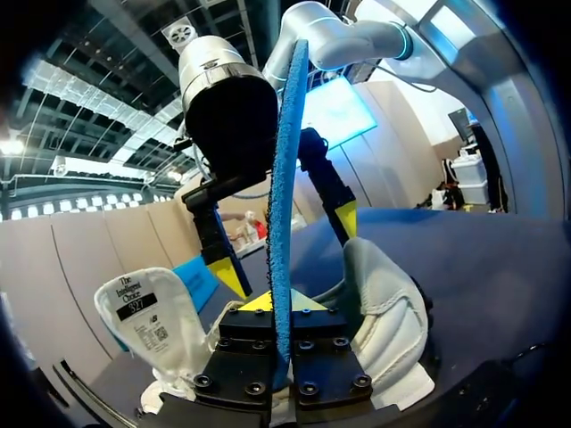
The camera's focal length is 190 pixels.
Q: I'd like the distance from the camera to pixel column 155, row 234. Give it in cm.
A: 217.6 centimetres.
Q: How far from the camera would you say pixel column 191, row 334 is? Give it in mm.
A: 112 millimetres.
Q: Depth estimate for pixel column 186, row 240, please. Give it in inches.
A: 101.7 inches.
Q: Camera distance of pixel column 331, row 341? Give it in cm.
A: 6.5 centimetres.
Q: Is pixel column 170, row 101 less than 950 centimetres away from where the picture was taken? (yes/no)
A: Yes.
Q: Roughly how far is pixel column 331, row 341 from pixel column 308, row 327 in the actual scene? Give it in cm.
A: 1.2 centimetres.
